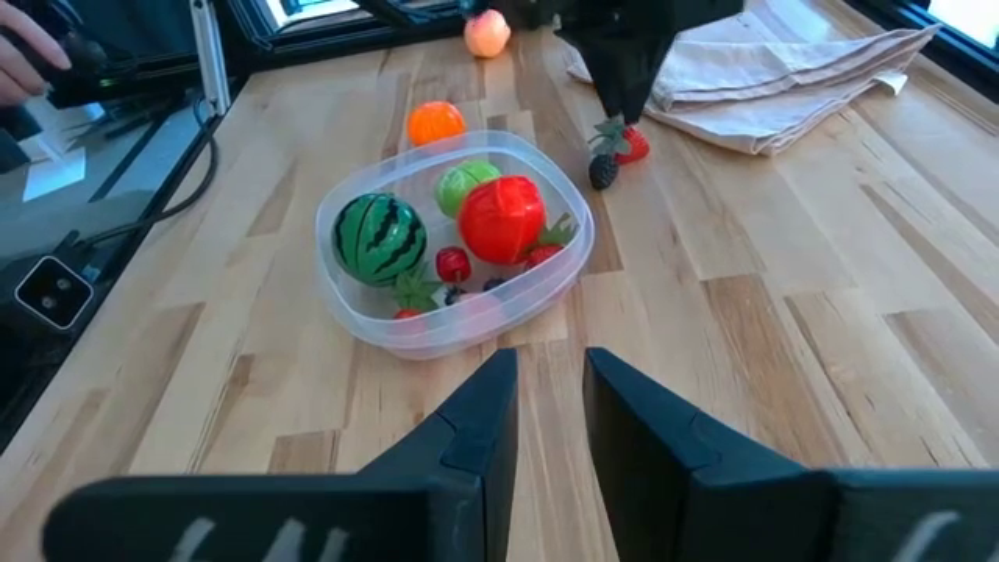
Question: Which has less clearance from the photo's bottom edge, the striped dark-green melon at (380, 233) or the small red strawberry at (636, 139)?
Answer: the striped dark-green melon

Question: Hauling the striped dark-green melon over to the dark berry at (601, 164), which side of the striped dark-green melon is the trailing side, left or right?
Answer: left

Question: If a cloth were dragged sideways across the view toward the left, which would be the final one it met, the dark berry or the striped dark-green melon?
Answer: the striped dark-green melon

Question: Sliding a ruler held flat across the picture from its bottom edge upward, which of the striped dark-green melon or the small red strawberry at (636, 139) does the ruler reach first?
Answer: the striped dark-green melon

